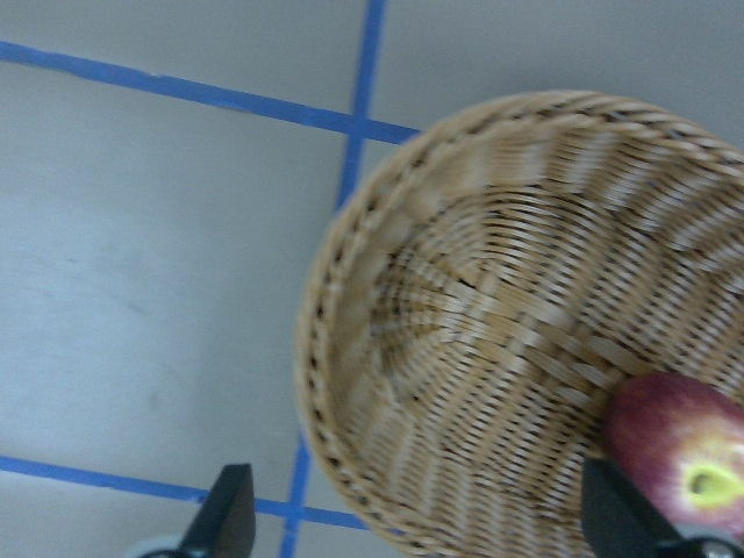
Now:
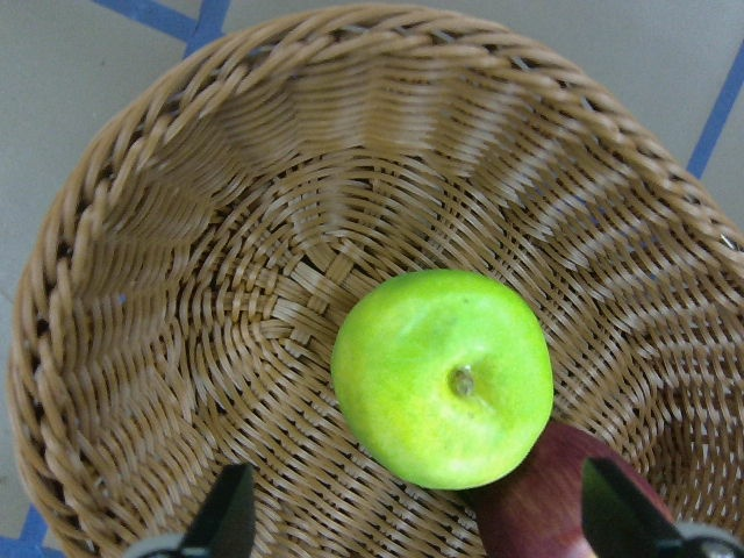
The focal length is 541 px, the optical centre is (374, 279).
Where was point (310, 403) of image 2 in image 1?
[480, 387]
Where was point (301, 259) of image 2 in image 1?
[458, 280]
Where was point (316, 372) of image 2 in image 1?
[481, 363]
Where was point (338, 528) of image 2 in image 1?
[515, 476]
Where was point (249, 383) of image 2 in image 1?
[432, 376]
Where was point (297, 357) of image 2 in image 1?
[464, 354]
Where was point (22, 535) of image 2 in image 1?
[289, 500]
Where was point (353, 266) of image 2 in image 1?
[499, 280]
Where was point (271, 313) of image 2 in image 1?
[441, 323]
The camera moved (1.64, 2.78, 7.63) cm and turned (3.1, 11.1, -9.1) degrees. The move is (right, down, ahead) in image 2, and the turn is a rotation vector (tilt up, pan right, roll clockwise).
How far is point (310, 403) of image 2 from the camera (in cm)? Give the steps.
Same point in image 1: (480, 387)
Lens distortion: small
Without the rotation = (480, 387) rotated by (-3.1, -11.1, 9.1) degrees = (354, 423)
Parallax in x = 354 - 310 = 44 px
Pixels from centre = 354 - 374 = -20 px
Depth = (focal length * move right - pixels from centre * move ahead) / parallax = (541 * 1.64 - (-20) * 7.63) / 44 = (887.24 - (-152.6)) / 44 = 1039.84 / 44 = 23.6 cm
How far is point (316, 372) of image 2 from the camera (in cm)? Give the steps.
Same point in image 1: (481, 363)
Lens distortion: small
Without the rotation = (481, 363) rotated by (-3.1, -11.1, 9.1) degrees = (359, 399)
Parallax in x = 359 - 316 = 43 px
Pixels from centre = 359 - 374 = -15 px
Depth = (focal length * move right - pixels from centre * move ahead) / parallax = (541 * 1.64 - (-15) * 7.63) / 43 = (887.24 - (-114.45)) / 43 = 1001.69 / 43 = 23.3 cm
